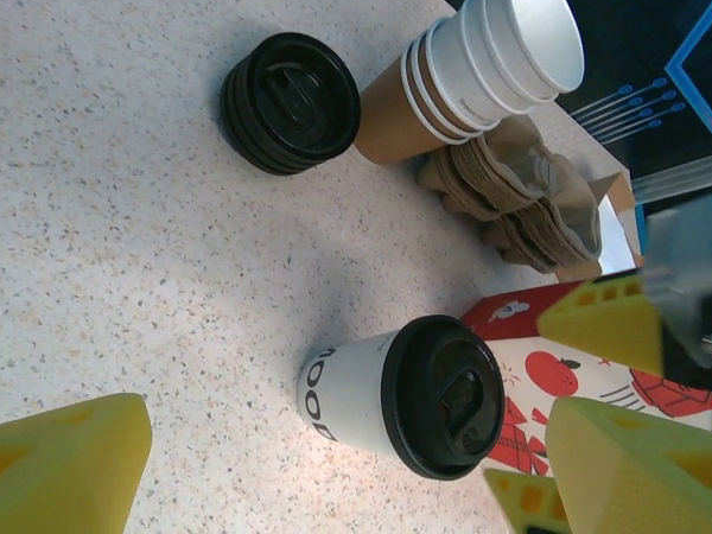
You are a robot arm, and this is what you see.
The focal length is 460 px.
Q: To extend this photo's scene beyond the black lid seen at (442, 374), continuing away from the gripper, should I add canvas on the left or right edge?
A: right
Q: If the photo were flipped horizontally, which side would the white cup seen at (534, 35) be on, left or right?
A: left
